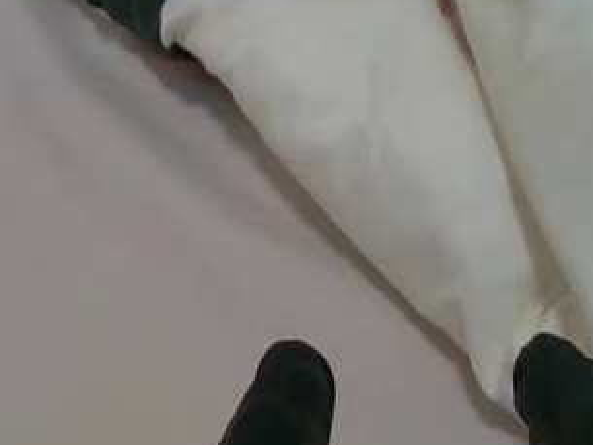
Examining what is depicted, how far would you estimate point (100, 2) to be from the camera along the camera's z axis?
0.334 metres

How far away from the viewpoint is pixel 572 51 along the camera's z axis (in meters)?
0.180

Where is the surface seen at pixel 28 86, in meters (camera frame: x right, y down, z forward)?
(-0.111, -0.057, 0.346)

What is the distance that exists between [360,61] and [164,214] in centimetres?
8.7

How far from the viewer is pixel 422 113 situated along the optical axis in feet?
0.702

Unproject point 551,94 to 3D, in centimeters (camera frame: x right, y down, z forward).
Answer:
(5.9, -3.0, 18.1)

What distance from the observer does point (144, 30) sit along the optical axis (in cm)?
30.6

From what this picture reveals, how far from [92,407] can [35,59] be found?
185 mm

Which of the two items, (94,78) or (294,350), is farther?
(94,78)

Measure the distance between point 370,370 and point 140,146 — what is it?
0.438ft

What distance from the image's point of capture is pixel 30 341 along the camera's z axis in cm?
25.3

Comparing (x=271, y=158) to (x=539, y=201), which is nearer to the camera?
(x=539, y=201)

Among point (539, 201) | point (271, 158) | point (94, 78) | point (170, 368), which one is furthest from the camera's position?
point (94, 78)

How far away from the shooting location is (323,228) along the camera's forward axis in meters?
0.253

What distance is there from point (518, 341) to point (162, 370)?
10.7 cm

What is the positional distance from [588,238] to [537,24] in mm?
59

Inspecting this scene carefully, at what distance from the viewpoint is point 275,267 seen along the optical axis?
24.8cm

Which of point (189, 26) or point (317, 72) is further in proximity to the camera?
point (189, 26)

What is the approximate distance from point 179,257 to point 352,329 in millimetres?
66

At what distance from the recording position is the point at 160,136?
0.302 metres

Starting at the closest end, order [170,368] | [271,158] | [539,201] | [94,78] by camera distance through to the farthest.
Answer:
[539,201] < [170,368] < [271,158] < [94,78]

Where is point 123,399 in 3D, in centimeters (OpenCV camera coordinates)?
(-4.9, 5.1, 23.1)

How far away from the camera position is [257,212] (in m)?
0.265
